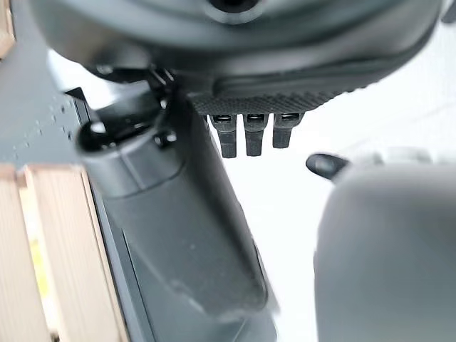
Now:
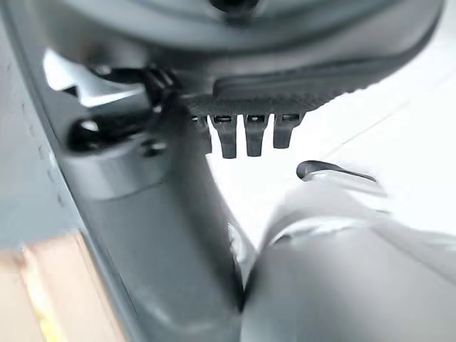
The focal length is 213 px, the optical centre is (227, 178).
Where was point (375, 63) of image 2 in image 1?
on the gripper
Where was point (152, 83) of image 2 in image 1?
on the gripper
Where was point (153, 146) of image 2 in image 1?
moved
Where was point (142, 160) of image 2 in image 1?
moved
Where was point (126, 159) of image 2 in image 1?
moved
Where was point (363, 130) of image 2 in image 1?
hidden
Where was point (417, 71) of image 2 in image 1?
hidden
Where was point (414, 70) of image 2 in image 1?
hidden
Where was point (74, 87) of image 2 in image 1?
on the gripper
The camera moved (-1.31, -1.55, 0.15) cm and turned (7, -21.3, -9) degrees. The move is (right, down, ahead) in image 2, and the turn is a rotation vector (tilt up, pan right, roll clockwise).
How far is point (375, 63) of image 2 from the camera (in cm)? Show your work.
Same point in image 1: it moves with the camera, so can't triangulate
Depth by eye: about 5.6 cm
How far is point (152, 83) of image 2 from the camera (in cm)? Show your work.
Same point in image 1: it moves with the camera, so can't triangulate
Depth by eye: about 5.9 cm
